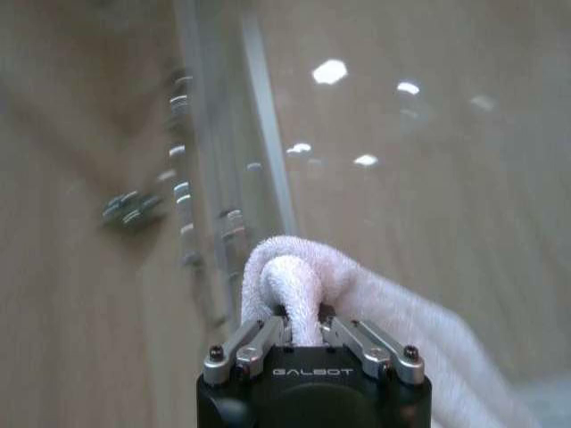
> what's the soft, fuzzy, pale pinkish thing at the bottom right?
a towel or cloth
> Need depth of pixel x=33, y=366 from the camera. (Unit: cm)
around 100.3 centimeters
> Could you estimate how far pixel x=523, y=185 is from the camera? (Unit: cm)
around 89.8 centimeters
> How far does pixel x=154, y=259 sit from the towel near x=308, y=277? (Unit: cm)
around 143.7 centimeters
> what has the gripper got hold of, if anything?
it's holding a pale pinkish cloth that looks like a towel.
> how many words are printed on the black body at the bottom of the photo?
there's just one word printed on it.
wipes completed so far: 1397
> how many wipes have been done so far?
1397 wipes have been done so far.
